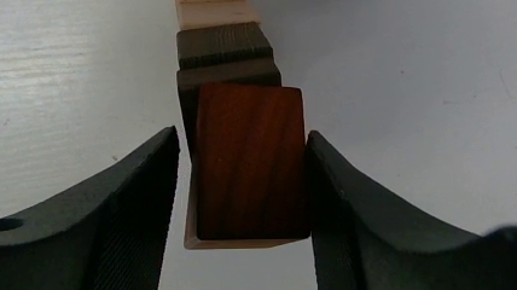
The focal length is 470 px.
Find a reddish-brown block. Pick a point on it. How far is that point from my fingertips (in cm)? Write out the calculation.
Where the fingertips would meet: pixel (239, 135), depth: about 14.9 cm
Reddish-brown block: pixel (250, 179), depth: about 12.2 cm
Forward = object depth - fingertip depth = 12.2 - 14.9 = -2.7 cm
Right of the fingertips: about 0.4 cm
Down from the fingertips: about 0.8 cm
Total distance = sqrt(forward^2 + right^2 + down^2) = sqrt((-2.7)^2 + 0.4^2 + 0.8^2) = 2.8 cm
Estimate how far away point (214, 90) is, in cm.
12.9
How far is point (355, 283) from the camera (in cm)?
7.0
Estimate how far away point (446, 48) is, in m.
0.242
